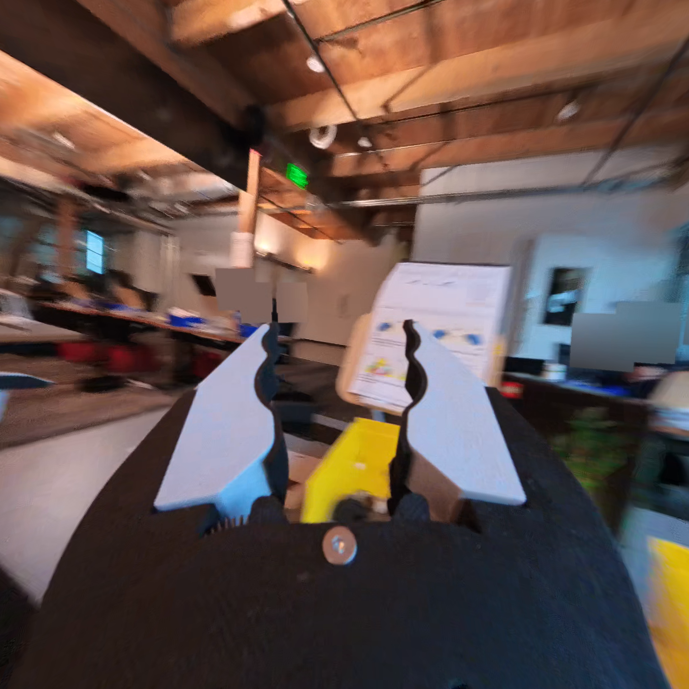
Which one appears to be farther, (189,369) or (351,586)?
(189,369)

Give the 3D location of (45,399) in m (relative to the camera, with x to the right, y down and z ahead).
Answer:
(-2.589, 0.474, 2.502)

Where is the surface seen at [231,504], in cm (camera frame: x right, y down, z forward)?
(-2.5, 3.5, 6.4)

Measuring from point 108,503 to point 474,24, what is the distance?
365.6 cm

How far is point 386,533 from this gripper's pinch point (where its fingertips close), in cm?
11.2

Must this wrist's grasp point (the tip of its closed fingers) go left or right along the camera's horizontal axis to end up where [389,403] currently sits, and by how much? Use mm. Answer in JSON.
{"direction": "right", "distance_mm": 102}

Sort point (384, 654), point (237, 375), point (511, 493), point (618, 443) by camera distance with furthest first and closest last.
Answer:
point (618, 443)
point (237, 375)
point (511, 493)
point (384, 654)

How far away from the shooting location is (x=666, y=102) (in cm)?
283.4

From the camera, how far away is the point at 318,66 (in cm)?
263.3

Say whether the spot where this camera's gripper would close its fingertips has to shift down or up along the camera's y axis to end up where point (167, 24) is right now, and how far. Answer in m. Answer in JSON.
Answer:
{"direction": "up", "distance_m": 2.768}

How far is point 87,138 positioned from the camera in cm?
474.5

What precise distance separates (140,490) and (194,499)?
1.3cm

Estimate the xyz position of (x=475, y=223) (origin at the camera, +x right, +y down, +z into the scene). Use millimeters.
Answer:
(1939, -1790, 4286)

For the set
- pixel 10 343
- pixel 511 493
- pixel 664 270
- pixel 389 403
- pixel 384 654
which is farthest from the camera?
pixel 664 270

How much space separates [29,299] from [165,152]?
3140mm

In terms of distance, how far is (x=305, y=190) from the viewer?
4.66 metres

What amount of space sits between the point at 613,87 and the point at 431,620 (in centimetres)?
450.7

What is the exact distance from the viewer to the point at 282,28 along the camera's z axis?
255.4cm

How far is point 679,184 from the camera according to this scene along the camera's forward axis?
3.38 meters

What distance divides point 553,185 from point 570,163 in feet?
0.91

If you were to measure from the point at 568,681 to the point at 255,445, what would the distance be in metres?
0.07

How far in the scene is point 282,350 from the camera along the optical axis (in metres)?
3.30

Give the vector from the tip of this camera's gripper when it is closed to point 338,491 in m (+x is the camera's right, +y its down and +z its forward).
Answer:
(-0.008, 0.276, 0.363)

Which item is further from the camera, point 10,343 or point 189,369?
point 189,369

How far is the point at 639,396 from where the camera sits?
1.65m

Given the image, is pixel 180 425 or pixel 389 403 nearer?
pixel 180 425

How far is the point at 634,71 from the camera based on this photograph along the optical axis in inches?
101.46
